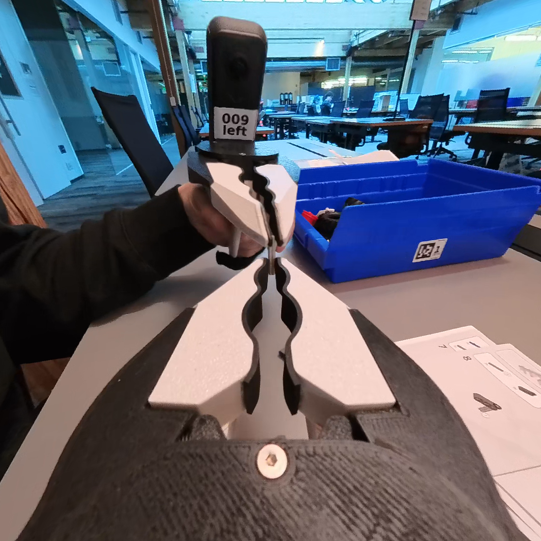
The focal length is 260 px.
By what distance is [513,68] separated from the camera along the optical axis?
16.532 ft

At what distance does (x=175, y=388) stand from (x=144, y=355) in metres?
0.02

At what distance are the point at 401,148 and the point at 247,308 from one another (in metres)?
3.99

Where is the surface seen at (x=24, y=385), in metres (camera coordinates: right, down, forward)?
(-0.240, 0.113, 0.247)

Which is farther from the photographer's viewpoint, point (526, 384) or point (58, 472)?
point (526, 384)

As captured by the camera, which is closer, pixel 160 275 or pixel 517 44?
pixel 160 275

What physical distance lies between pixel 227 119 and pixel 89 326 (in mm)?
254

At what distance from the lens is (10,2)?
354.5 cm

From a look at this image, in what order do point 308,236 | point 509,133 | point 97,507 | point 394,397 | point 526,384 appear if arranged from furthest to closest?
point 509,133 → point 308,236 → point 526,384 → point 394,397 → point 97,507

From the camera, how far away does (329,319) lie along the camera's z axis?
89 mm

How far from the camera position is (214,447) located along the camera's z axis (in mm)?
50

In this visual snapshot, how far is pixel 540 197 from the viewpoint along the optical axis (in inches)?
12.34

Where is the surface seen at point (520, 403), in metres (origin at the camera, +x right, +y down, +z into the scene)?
(0.180, 0.096, 0.179)

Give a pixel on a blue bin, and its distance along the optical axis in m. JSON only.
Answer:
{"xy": [429, 225], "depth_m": 0.303}

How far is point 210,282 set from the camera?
338 millimetres

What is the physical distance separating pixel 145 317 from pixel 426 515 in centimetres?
29.1

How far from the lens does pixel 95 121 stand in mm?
4689

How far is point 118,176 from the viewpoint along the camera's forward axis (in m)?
4.67
